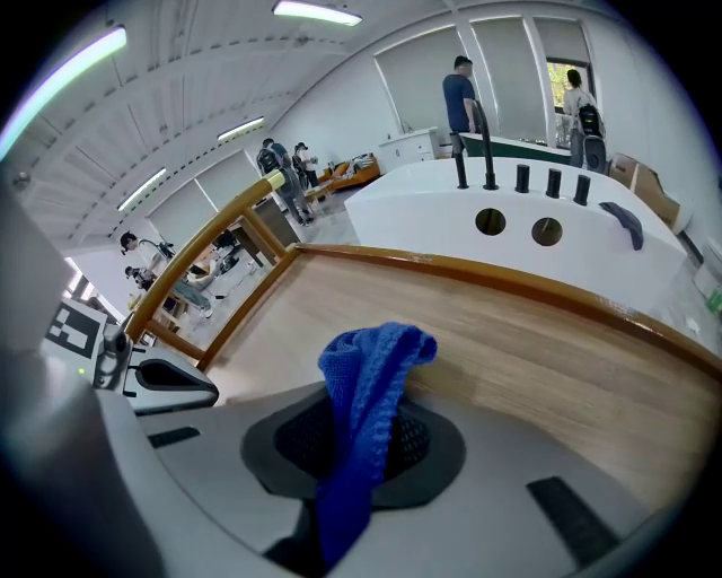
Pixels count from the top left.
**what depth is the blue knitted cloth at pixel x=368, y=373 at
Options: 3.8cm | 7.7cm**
7.7cm

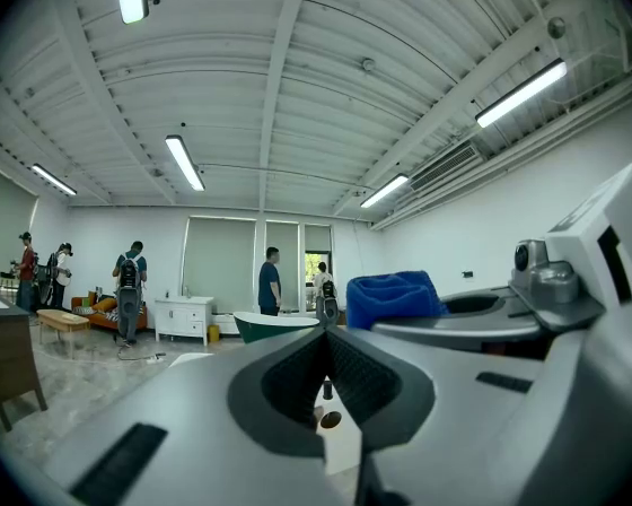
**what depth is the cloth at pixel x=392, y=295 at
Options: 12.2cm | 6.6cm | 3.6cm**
12.2cm

